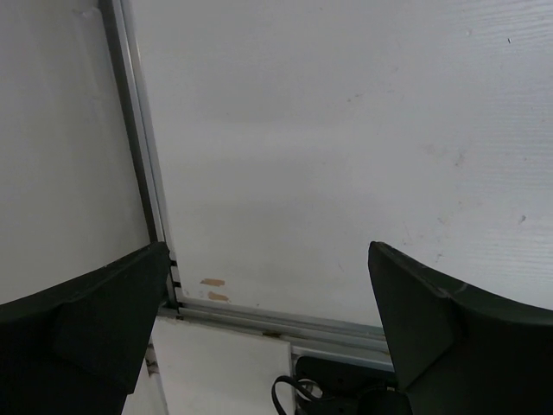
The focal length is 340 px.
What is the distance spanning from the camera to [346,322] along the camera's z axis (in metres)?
0.330

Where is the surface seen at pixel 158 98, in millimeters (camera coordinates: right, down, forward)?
(-117, -111, 328)

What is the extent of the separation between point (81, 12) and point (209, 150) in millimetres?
211

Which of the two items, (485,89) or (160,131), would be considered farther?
(160,131)

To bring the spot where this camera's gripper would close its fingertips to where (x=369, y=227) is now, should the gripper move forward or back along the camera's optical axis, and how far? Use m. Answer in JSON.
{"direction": "forward", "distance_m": 0.143}

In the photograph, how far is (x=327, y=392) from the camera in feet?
1.202

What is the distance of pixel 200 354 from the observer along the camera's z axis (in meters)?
0.412

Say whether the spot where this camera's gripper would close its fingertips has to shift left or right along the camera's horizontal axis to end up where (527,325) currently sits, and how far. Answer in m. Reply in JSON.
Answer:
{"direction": "right", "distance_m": 0.050}

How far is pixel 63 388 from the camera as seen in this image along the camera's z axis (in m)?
0.077

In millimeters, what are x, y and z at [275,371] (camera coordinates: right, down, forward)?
(-4, 177, 374)

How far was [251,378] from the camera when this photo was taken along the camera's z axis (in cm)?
39.2

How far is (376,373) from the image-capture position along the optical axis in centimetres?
33.7

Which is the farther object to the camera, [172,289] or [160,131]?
[172,289]

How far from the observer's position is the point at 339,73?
26.2 centimetres

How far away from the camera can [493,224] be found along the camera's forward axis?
257mm

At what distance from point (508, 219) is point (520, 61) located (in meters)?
0.110

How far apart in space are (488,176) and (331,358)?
0.229 m

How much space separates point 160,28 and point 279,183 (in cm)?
17.8

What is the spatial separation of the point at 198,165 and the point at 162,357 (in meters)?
0.270

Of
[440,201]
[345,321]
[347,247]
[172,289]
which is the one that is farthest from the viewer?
[172,289]

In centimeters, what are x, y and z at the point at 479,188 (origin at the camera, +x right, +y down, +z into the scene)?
(15.1, -1.8, 25.2)

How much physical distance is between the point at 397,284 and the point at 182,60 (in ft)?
0.920

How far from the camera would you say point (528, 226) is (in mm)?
249

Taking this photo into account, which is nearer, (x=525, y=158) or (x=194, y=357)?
(x=525, y=158)

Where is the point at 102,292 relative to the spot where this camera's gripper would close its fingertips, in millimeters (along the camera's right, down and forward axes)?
(-44, 6, -55)

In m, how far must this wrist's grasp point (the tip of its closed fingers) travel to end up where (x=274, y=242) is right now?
0.182

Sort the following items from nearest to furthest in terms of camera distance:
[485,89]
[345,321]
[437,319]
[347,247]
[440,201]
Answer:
[437,319], [485,89], [440,201], [347,247], [345,321]
